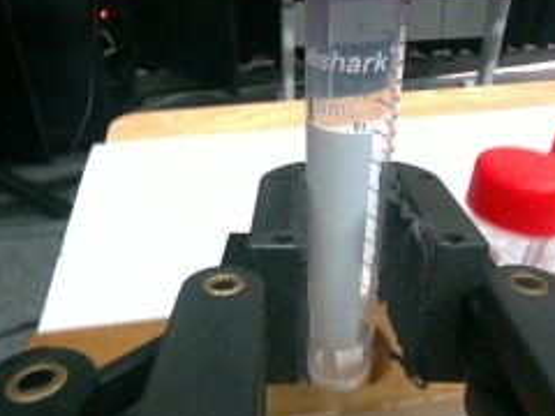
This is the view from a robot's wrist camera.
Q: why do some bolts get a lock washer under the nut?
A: It helps keep the nut from working loose under vibration.
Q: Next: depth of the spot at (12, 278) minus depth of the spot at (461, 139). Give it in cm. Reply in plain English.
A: Approximately 81.5 cm.
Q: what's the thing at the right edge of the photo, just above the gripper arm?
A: It's a clear plastic container with a red ribbed screw cap.
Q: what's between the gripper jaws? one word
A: Tube
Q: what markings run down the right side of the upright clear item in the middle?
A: Graduation lines
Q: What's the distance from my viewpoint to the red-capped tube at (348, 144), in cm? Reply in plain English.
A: Maybe 7.8 cm.
